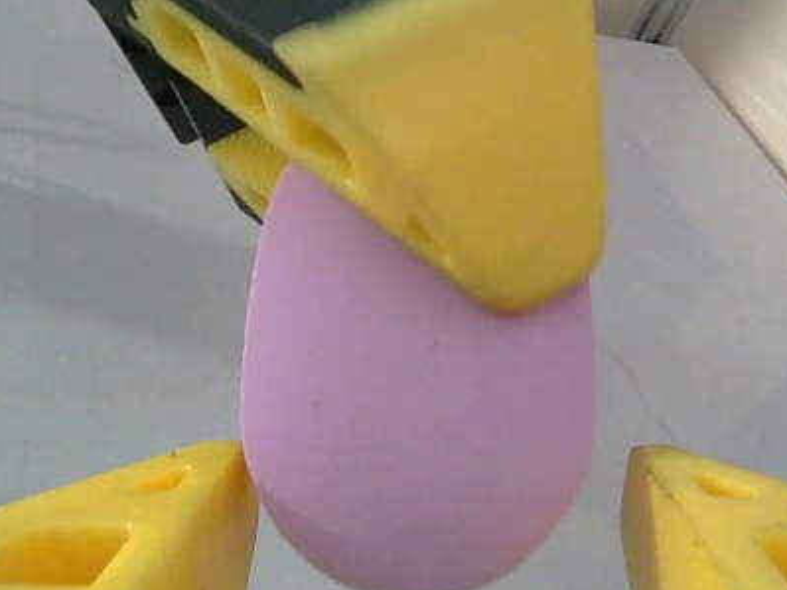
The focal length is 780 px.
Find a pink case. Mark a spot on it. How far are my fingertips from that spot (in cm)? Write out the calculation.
Where the fingertips would meet: at (441, 480), depth ≈ 9.4 cm
Pink case: at (415, 421), depth ≈ 8.3 cm
Forward = object depth − fingertip depth = 8.3 − 9.4 = -1.1 cm
Right of the fingertips ≈ -0.3 cm
Down from the fingertips ≈ -1.0 cm
Total distance = √(forward² + right² + down²) = √((-1.1)² + (-0.3)² + (-1.0)²) = 1.5 cm
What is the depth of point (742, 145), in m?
0.753
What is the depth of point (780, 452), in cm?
47.3
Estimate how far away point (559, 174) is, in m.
0.080
